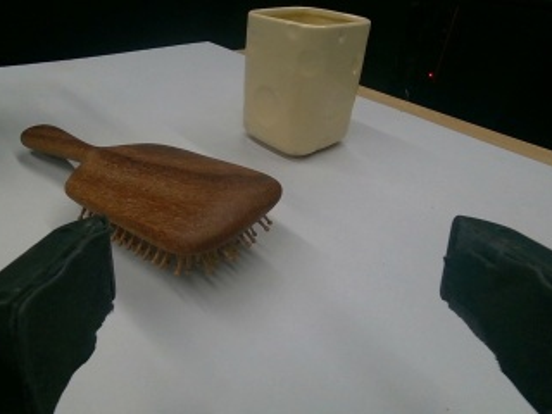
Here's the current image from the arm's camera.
1. Which object lies further away from the lens, the surface at (483, 240) or the surface at (489, 109)?
It would be the surface at (489, 109).
2. distance camera the surface at (226, 80)
50.4 centimeters or so.
3. Estimate the distance that separates the surface at (489, 109) and the surface at (430, 357).
About 164.4 centimeters, straight-line.
4. Is the surface at (59, 183) farther from the camera than the surface at (240, 175), or is it the other way around?
The surface at (59, 183).
5. Checking: how far is the surface at (430, 357) from my camera right now?
Depth: 18.5 centimeters.
